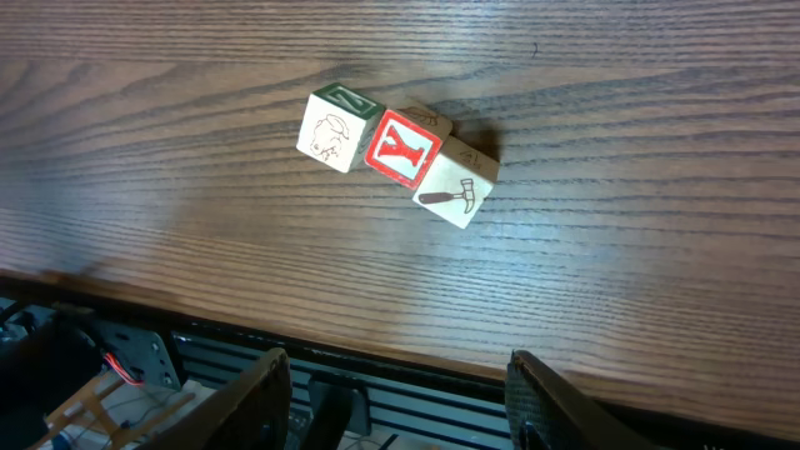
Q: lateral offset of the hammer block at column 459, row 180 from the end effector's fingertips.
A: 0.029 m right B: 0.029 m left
A
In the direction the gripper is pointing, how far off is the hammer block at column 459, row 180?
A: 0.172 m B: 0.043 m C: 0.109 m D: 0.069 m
C
